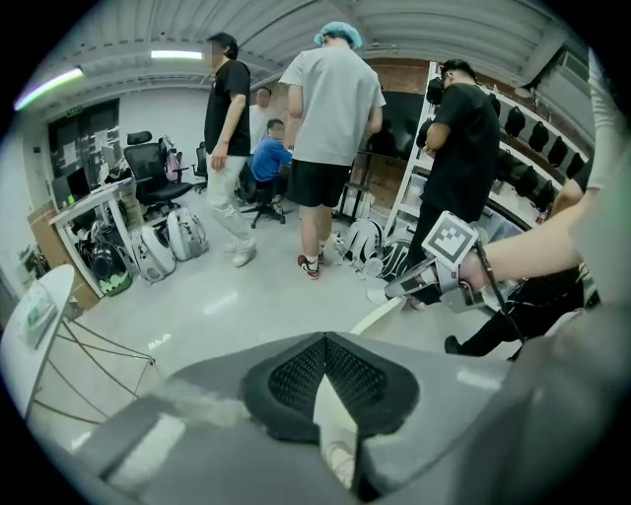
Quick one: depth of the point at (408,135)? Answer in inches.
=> 40 in.
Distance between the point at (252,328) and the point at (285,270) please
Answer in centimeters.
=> 53 cm.
